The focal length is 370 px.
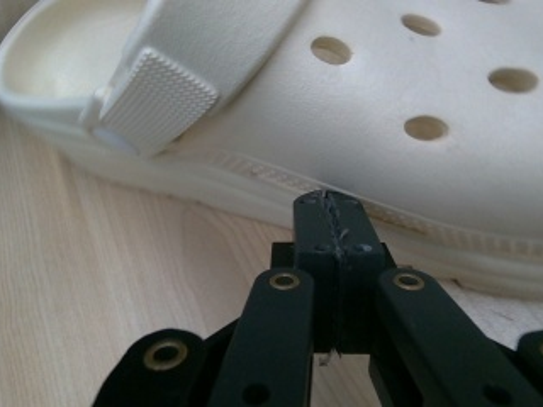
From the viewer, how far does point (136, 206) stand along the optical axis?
0.580 feet

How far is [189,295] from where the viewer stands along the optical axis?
15.1cm

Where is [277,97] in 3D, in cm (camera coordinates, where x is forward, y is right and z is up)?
(12.8, 0.2, 3.7)

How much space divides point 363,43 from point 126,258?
13.1 cm

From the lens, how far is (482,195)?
0.090m

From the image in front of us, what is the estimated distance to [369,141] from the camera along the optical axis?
0.102m

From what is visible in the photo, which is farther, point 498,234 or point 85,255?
point 85,255

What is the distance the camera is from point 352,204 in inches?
3.78

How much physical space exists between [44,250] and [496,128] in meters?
0.195

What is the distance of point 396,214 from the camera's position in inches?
4.18

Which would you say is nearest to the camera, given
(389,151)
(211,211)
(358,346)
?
(358,346)

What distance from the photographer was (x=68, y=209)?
189 millimetres

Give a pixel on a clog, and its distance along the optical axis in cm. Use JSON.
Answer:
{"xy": [479, 128], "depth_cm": 9.2}

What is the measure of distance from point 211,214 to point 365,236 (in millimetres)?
94

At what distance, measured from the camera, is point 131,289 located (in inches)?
6.32

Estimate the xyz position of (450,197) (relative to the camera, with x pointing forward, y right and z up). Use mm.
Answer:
(93, 46, 2)

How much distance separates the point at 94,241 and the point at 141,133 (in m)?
0.078

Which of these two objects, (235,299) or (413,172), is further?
(235,299)
